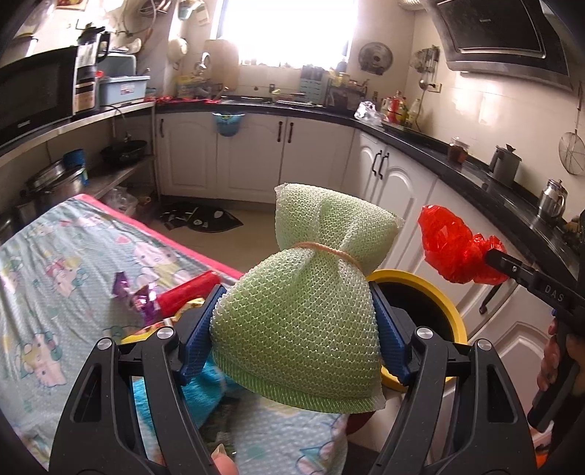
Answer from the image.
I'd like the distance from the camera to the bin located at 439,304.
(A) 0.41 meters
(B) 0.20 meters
A
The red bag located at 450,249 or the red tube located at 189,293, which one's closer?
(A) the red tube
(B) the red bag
B
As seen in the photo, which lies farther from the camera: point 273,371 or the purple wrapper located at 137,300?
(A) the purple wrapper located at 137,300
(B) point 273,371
A
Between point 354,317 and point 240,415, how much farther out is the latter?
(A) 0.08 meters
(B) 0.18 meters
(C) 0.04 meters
A
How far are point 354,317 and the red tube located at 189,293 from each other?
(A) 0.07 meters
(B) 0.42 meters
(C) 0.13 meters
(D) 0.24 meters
D
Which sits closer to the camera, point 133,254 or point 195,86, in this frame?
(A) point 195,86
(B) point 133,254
B
